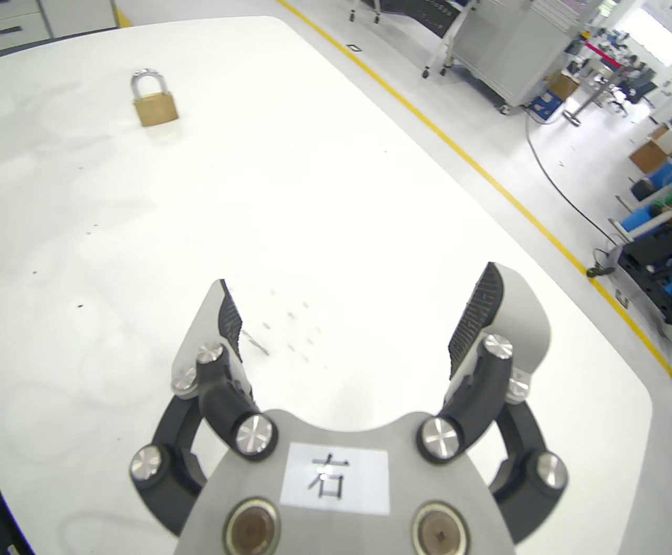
Say which is more distant from the camera: the brass padlock at (151, 106) or the key at (256, 345). the brass padlock
How far from the brass padlock at (151, 106) is the key at (256, 345), in mm? 307 mm
Is pixel (600, 414) or is pixel (593, 160) the farther one from the camera? pixel (593, 160)
Tell me the distance between the camera and pixel (596, 126). (in mm) 3259 mm
Which is closer to the camera if you compare pixel (155, 64) and pixel (270, 342)? pixel (270, 342)
